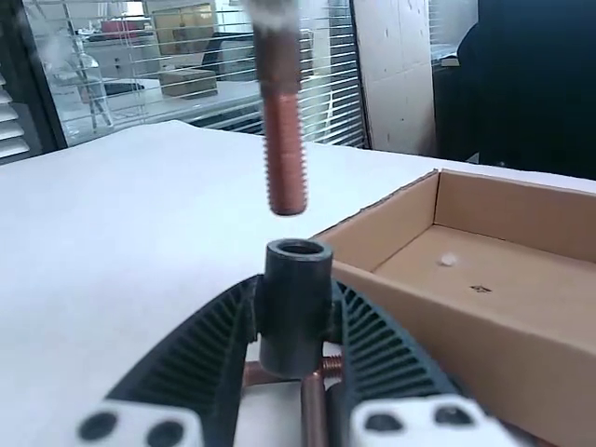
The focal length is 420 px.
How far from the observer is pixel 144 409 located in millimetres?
76

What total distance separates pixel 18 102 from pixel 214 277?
51.6 cm

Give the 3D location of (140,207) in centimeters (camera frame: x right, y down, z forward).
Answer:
(-15.8, -1.6, 39.5)

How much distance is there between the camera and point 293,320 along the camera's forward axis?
120mm

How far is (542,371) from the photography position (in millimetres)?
142

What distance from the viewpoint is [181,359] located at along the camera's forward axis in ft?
0.299

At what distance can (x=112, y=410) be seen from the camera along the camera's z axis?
2.96 inches

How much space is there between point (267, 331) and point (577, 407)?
10.6cm

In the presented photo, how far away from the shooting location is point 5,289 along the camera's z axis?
0.280m

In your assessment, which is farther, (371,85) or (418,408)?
(371,85)

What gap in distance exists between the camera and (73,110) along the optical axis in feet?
2.300

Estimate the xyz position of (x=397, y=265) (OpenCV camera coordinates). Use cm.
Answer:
(5.5, 2.6, 26.3)

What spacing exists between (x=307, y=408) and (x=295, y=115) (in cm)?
11.8

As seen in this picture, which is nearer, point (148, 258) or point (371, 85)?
point (148, 258)

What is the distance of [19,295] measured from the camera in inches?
10.70

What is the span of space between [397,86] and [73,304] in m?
1.072

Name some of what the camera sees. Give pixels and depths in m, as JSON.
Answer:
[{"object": "black sleeve", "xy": [295, 279], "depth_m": 0.117}]

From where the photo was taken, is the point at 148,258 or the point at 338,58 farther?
the point at 338,58
